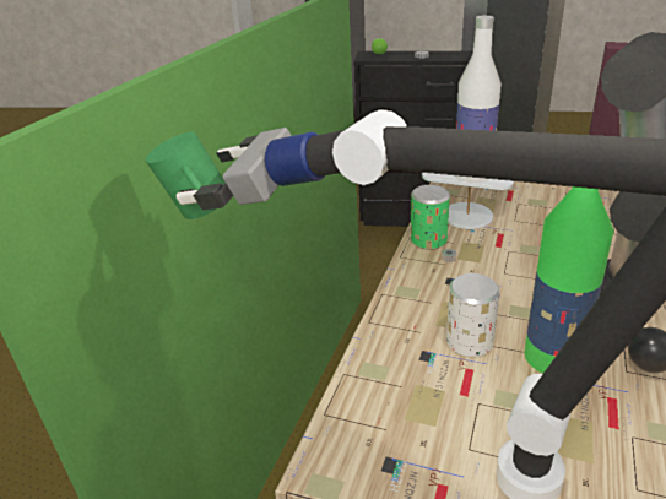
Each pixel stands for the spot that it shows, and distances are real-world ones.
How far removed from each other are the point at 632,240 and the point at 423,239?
1.235 ft

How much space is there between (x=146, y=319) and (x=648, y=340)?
2.474 feet

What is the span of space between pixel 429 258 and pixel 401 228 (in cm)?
140.9

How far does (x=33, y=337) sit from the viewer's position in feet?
2.392

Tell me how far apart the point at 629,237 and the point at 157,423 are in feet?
2.743

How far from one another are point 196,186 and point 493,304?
0.442m

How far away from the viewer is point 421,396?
810mm

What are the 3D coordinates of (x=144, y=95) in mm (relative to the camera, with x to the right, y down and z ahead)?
(-271, -224, 838)

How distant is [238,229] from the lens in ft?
3.801

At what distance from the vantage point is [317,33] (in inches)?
53.69

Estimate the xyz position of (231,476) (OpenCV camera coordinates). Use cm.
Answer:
(-22.2, 50.1, 130.4)

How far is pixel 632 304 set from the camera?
0.476m

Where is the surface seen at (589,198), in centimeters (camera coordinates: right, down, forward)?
(32.0, -6.4, 68.7)

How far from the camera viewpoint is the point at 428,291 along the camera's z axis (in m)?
1.010

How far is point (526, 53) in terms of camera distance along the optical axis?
66.70 inches

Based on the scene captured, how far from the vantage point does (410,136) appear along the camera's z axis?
1.793 ft

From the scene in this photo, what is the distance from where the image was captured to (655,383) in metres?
0.796
